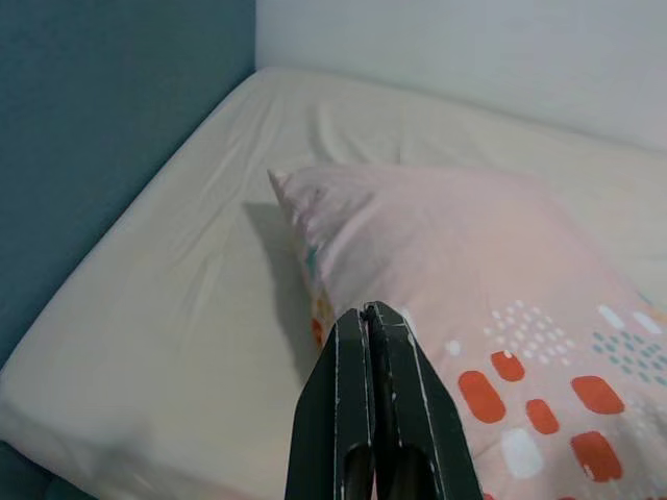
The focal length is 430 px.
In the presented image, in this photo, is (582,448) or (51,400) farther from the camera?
(51,400)

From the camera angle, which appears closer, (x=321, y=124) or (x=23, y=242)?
(x=23, y=242)

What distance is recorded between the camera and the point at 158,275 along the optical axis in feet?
1.63

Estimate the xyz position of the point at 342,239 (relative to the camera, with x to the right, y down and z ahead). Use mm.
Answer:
(6, -8, 408)

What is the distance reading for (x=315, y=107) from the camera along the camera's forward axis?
822 mm

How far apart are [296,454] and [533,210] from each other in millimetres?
453

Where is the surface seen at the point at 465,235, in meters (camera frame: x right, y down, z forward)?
(0.120, -0.010, 0.396)

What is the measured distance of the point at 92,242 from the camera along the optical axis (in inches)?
20.42

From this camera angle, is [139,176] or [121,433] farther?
[139,176]

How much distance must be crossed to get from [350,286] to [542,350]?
15.7 cm

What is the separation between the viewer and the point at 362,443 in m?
0.06

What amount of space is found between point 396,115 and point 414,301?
0.58 m

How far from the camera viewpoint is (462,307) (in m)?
0.33

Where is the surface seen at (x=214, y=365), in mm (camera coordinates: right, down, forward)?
(-123, 119, 428)

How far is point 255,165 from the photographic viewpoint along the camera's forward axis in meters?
0.68

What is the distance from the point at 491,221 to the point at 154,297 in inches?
14.53

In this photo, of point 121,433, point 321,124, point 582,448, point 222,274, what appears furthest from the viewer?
point 321,124

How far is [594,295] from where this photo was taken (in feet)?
1.19

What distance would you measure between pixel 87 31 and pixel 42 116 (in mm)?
100

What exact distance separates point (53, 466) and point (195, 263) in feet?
0.79

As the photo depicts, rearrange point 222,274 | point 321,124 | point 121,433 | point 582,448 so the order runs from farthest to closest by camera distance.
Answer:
point 321,124, point 222,274, point 121,433, point 582,448

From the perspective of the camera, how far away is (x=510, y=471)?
25.2cm

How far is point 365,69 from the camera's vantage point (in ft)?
2.94
